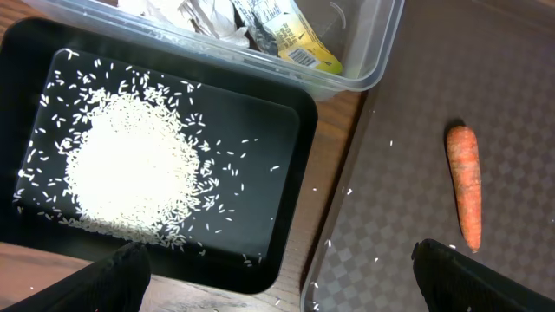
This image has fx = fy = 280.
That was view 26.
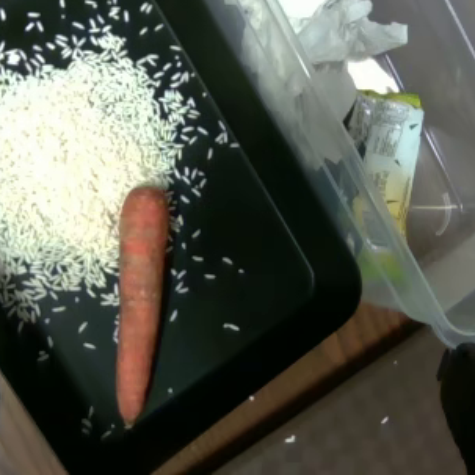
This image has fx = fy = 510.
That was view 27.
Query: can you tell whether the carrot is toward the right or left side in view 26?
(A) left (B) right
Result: B
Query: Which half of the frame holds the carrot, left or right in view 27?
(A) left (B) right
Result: A
